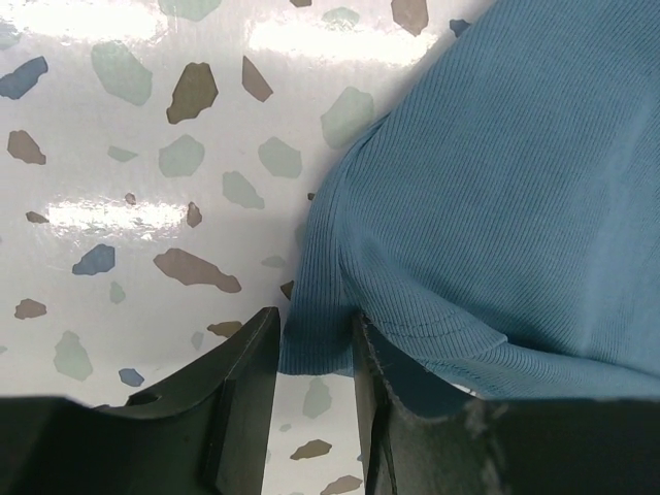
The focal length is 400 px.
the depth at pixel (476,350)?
14.2 cm.
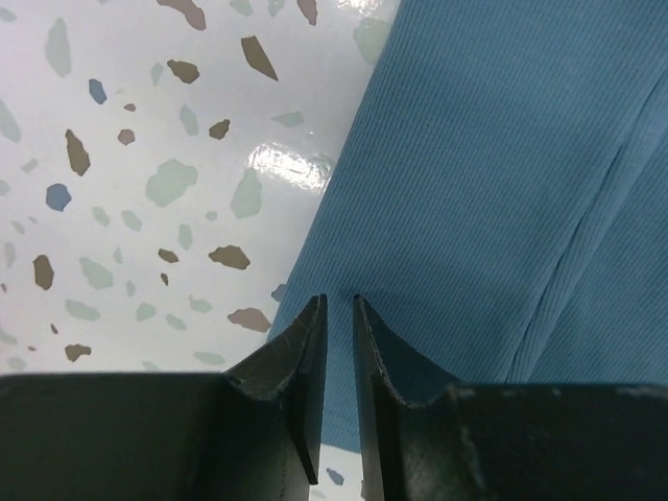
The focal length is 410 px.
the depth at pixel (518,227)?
14.5 cm.
